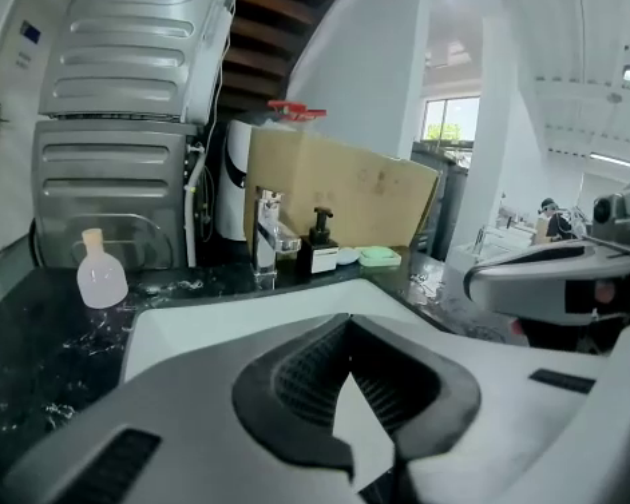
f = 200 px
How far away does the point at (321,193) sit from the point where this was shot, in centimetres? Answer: The camera is 43.7cm from the point at (321,193).
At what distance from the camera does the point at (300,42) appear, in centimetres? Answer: Roughly 118.4cm from the viewpoint.
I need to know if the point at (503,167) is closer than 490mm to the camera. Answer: no
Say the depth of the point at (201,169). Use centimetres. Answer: Approximately 58.4cm.
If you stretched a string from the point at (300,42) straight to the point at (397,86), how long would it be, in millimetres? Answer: I'd say 1241mm.
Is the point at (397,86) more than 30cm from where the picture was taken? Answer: yes
